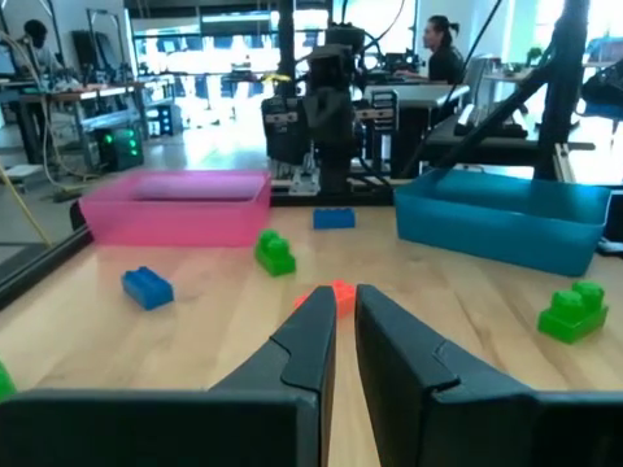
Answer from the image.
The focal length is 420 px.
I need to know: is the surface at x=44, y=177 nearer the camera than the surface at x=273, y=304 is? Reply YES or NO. NO.
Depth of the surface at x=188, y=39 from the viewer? 4.43m.
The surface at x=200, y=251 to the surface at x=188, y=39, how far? 4.53m.
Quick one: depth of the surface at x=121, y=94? 4.68m.
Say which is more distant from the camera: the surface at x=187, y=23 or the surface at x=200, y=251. The surface at x=187, y=23.
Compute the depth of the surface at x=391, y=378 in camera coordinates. 0.07m.
